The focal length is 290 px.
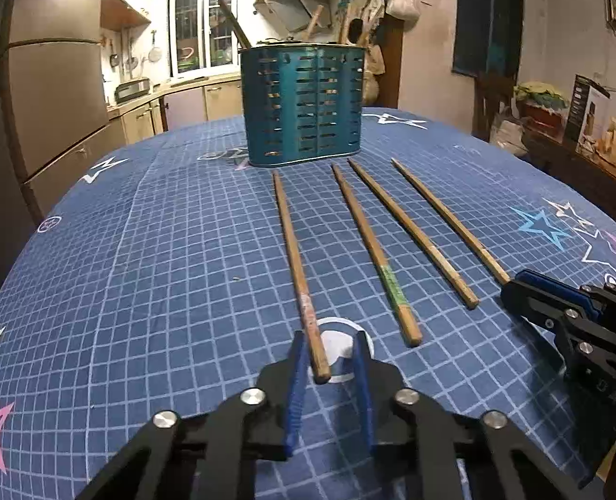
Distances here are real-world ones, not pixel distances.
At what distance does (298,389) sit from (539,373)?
12.1cm

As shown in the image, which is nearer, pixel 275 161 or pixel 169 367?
pixel 169 367

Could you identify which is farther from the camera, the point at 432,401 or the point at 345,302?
the point at 345,302

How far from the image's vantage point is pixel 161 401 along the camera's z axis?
105 millimetres

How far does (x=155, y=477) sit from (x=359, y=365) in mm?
76

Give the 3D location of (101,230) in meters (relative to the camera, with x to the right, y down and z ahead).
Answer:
(-0.205, -0.024, 0.233)

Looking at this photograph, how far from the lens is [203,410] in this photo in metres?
0.103

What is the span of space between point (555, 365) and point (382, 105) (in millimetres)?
1507

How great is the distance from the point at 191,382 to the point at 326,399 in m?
0.062

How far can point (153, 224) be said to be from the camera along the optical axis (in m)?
0.231

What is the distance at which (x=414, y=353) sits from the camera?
0.121 meters

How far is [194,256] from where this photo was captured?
0.189 metres

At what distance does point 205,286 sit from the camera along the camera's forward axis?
16.5cm

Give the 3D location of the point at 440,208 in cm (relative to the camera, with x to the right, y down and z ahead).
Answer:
(11.0, -3.6, 22.3)

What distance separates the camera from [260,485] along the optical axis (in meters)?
0.078

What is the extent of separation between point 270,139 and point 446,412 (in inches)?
11.94

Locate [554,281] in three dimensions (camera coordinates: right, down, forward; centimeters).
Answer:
(14.2, 1.5, 12.1)

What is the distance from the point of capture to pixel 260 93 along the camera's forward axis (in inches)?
10.78

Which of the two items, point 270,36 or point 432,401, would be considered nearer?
point 432,401

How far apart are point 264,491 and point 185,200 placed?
0.827ft

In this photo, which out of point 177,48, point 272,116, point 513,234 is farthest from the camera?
point 177,48

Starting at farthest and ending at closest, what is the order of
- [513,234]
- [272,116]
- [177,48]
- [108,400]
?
[177,48] → [272,116] → [513,234] → [108,400]

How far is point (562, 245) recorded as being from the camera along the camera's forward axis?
0.188m
